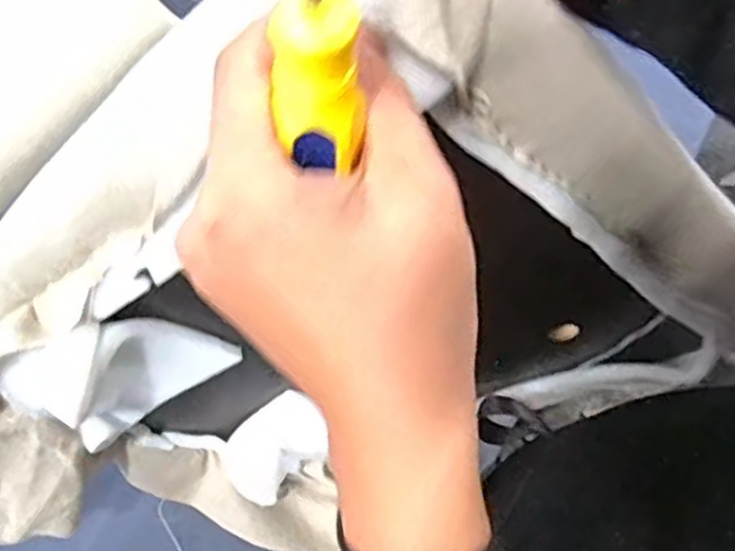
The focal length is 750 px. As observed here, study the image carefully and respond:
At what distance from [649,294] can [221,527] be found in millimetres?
400

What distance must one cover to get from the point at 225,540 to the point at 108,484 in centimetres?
11.9

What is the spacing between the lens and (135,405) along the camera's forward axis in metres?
0.530

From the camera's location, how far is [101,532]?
0.659 metres

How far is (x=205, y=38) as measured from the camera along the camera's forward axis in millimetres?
325

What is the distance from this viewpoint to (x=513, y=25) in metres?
0.291

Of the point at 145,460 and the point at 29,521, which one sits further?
the point at 145,460

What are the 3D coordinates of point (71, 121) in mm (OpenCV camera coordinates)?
(-303, -158, 742)

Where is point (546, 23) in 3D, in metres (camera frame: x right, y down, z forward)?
(0.065, -0.095, 0.298)

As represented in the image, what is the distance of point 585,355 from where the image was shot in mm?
583

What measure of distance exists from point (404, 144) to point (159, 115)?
140 millimetres

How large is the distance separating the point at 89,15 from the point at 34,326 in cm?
49.1

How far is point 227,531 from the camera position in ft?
2.138

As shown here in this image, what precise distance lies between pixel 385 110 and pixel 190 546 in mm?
542

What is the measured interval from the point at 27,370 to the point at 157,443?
21.0 centimetres

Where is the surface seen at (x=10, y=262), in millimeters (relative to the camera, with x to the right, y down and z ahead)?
(-184, -7, 368)

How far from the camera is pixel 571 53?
314 mm

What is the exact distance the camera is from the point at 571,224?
409mm

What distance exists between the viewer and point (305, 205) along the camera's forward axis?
0.220 metres
